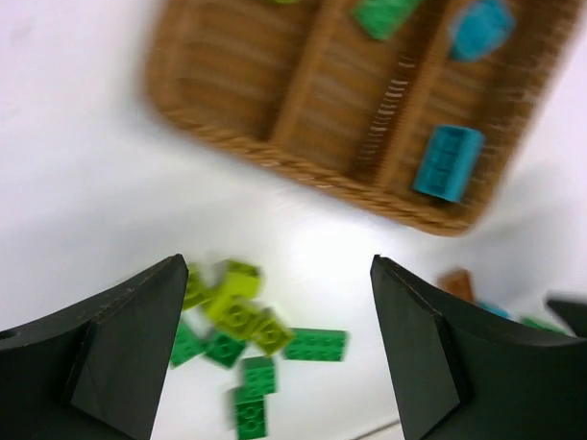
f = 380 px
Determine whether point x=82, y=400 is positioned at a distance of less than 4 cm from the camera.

no

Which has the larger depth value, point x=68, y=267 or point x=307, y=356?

point x=307, y=356

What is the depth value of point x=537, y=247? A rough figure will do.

42 cm

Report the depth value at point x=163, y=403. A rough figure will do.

37 cm

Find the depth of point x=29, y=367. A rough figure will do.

6 cm

